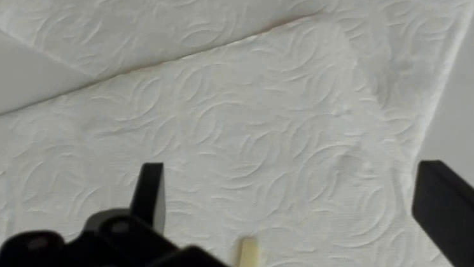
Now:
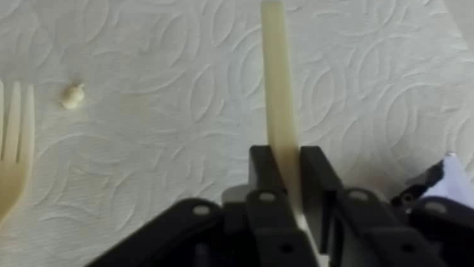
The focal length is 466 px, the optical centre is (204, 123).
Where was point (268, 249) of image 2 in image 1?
on the gripper
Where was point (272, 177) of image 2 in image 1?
on the gripper
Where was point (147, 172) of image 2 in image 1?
out of view
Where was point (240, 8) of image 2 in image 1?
[265, 245]
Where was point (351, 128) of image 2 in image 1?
out of view
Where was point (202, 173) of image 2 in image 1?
out of view
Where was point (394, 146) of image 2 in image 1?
out of view
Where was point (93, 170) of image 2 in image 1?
out of view
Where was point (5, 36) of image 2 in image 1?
hidden
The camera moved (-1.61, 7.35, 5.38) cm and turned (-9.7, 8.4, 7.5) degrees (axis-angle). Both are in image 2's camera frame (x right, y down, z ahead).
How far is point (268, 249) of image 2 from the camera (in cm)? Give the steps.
In image 1: it moves with the camera, so can't triangulate
Estimated depth ~ 9.8 cm
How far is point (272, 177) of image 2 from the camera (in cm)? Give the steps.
In image 1: it moves with the camera, so can't triangulate
Estimated depth ~ 14.3 cm
